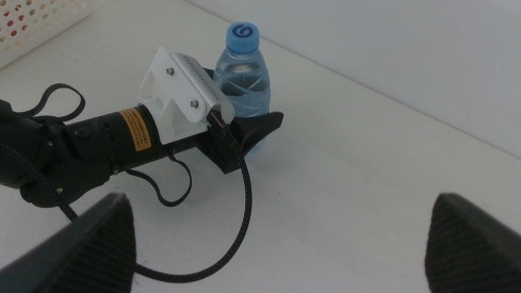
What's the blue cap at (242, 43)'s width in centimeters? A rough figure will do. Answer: 3 cm
